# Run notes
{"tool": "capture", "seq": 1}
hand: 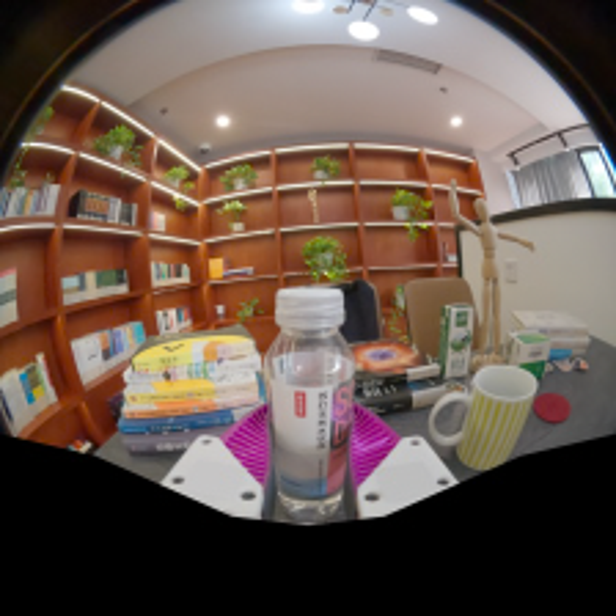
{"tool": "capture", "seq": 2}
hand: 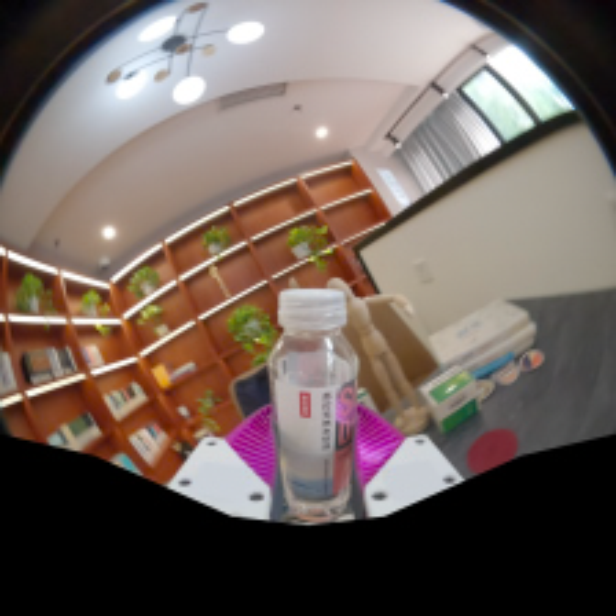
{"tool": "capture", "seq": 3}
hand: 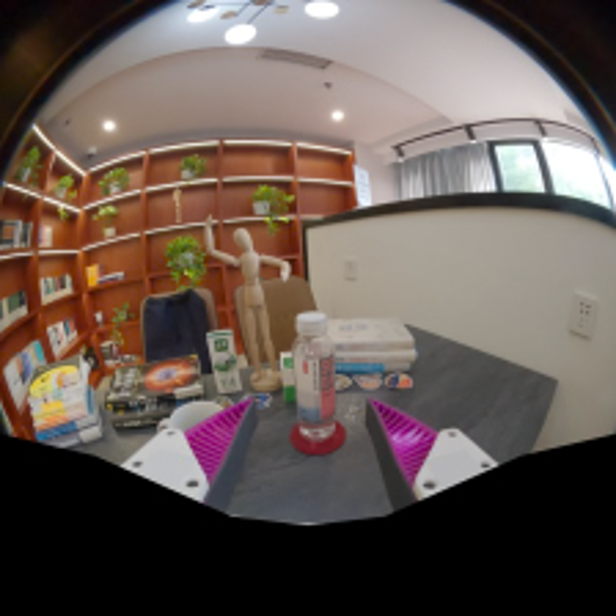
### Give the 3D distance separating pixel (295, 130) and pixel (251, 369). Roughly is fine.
Roughly 257 cm.

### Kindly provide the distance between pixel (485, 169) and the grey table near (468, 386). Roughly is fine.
Best guess: 230 cm.

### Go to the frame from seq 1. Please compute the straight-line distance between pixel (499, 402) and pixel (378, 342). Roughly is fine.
Around 33 cm.

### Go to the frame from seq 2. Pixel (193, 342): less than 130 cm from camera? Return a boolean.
False

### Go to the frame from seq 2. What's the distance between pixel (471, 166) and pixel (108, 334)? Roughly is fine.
~309 cm

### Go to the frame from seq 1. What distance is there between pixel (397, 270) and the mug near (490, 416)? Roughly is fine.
Close to 238 cm.

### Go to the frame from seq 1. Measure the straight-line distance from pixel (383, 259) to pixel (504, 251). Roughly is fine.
Approximately 157 cm.

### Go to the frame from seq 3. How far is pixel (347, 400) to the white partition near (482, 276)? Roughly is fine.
About 46 cm apart.

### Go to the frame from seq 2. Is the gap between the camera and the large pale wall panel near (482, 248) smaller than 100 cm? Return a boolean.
True

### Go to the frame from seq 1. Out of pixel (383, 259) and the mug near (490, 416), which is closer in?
The mug near (490, 416).

